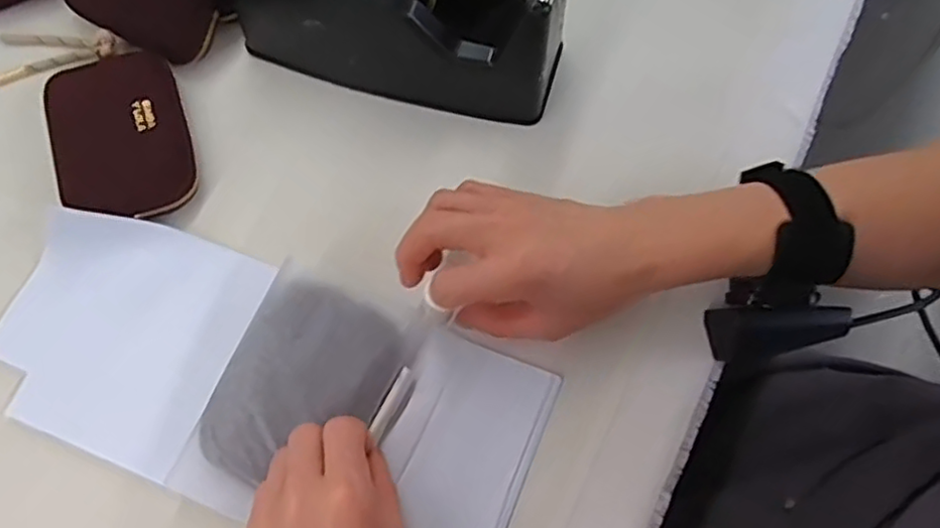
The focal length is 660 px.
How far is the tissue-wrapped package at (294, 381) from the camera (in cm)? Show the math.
Opposite edges: (358, 300), (254, 489)
Actual size ≈ 11.5 cm
Size in pixels = sqrt((358 - 254)^2 + (489 - 300)^2) = 216 px
Depth = focal length * actual size / size in pixels = 660 * 11.5 / 216 = 35.1 cm
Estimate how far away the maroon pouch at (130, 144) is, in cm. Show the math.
Opposite edges: (128, 51), (128, 218)
Actual size ≈ 10.5 cm
Size in pixels = 218 - 51 = 167 px
Depth = focal length * actual size / size in pixels = 660 * 10.5 / 167 = 41.5 cm
